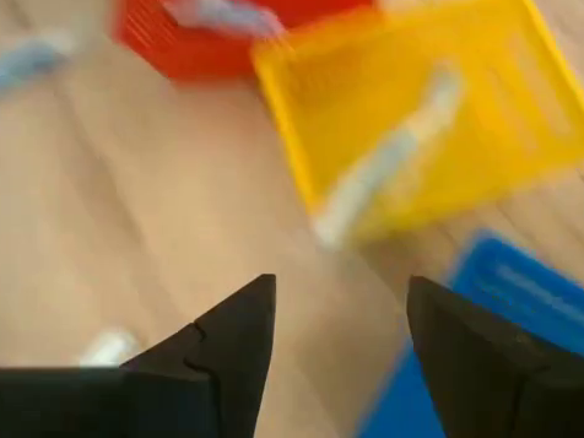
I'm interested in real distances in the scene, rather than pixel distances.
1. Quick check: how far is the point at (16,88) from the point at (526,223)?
14.2 inches
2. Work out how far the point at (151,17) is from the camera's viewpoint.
10.2 inches
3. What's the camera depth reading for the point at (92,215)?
10.4 inches
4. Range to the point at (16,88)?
11.6 inches
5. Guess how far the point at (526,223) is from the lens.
9.3 inches
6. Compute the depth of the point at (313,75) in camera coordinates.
9.3 inches
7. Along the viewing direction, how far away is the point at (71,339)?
9.6 inches
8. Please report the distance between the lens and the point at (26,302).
9.9 inches
